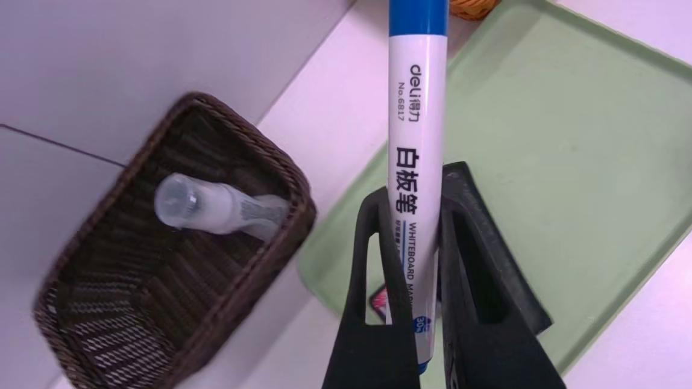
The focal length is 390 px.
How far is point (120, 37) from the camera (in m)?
0.324
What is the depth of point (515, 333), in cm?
8.5
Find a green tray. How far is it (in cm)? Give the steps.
Position in the image: (606, 139)
Edge pixels: (457, 57), (674, 247)
Apparent span = sqrt((674 - 457)**2 + (247 - 57)**2) = 288 px
Physical span ~ 27.5 cm
Distance = focal length * physical span / apparent span = 390 * 27.5 / 288 = 37.2 cm
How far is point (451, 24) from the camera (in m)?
0.439
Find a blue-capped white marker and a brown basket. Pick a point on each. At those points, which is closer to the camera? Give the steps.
Blue-capped white marker: pixel (413, 173), depth ~ 11.9 cm
Brown basket: pixel (154, 288), depth ~ 47.6 cm
Depths: 11.9 < 47.6
Closer to the camera: blue-capped white marker
